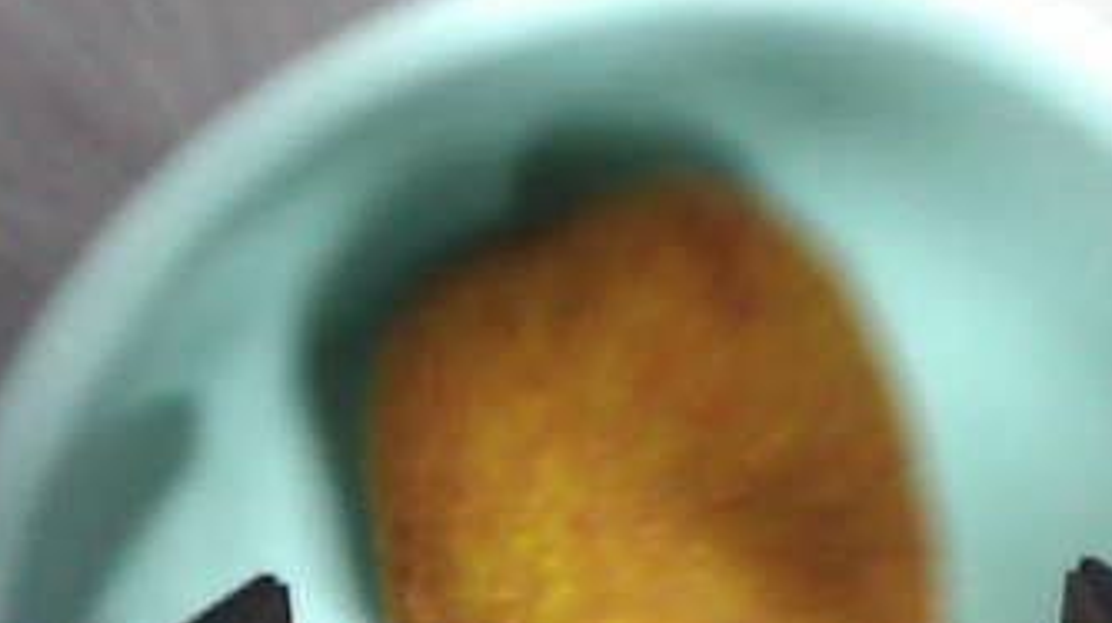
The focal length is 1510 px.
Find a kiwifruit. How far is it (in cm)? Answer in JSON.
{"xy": [654, 558], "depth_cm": 12.9}
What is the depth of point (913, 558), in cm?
14.2
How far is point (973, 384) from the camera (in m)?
0.183
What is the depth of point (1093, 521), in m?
0.168
